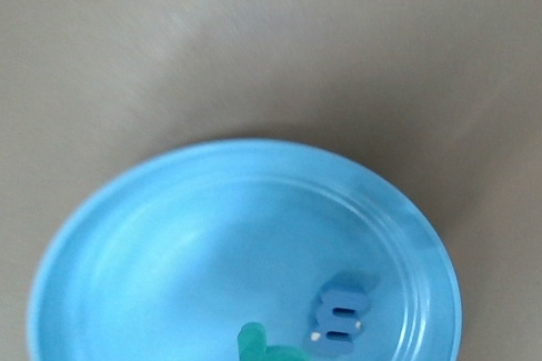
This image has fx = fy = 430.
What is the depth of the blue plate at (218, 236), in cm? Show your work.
Physical size ≈ 18.4 cm
Edge pixels: (31, 293), (457, 285)
Apparent size = √((457 - 31)² + (293 - 285)²) = 426 px
Distance = focal length × physical size / apparent size = 430 × 18.4 / 426 = 18.6 cm
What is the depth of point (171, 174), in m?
0.177
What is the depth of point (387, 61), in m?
0.189
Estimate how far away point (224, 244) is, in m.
0.203
